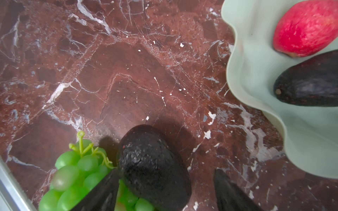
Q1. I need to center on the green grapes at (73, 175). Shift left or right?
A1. Left

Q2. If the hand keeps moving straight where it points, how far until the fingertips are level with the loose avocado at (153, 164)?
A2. 1 cm

